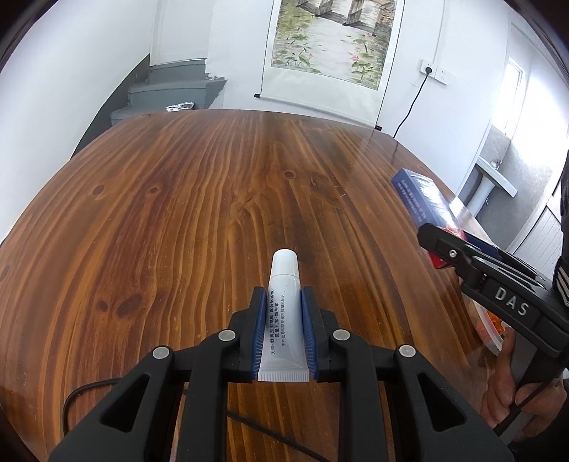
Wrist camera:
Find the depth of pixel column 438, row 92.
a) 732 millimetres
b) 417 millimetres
a
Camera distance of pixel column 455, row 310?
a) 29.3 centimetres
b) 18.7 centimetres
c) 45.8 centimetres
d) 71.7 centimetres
b
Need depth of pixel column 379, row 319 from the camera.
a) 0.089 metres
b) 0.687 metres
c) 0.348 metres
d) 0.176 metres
d
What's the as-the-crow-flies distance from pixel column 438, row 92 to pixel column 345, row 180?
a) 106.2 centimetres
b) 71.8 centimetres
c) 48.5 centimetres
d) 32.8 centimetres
a
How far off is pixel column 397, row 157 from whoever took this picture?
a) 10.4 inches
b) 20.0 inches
b
